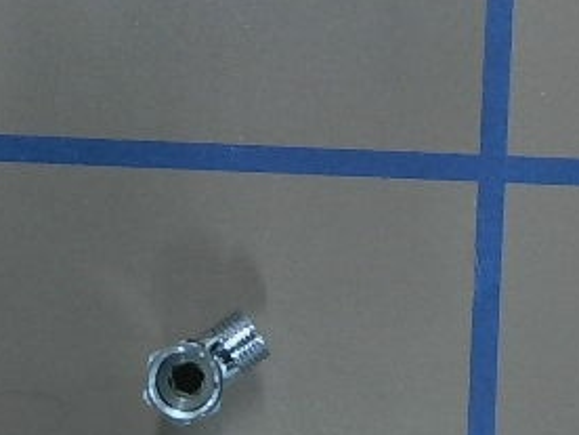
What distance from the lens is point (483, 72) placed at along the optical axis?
1.184 ft

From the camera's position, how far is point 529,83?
0.36 m

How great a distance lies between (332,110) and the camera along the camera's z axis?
0.36m

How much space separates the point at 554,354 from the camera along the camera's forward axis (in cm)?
36.0

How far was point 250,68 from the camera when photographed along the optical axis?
1.170ft

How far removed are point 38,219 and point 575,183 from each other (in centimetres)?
19.7

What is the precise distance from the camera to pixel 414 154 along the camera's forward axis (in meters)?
0.36

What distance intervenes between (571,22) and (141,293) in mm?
186

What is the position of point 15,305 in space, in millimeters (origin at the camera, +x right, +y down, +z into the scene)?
(-101, 32, 350)

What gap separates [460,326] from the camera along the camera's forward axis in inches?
14.10

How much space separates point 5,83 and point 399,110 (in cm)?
14.6

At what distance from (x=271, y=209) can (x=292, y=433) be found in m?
0.08

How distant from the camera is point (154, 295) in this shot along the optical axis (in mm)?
353

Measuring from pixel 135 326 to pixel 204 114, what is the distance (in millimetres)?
82

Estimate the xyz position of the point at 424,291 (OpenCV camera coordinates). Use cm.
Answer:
(4.9, 2.7, 35.8)

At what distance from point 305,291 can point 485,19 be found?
0.392 feet

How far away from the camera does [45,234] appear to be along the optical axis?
351 mm

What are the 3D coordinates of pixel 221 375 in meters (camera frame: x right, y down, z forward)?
(-0.021, 0.049, 0.299)
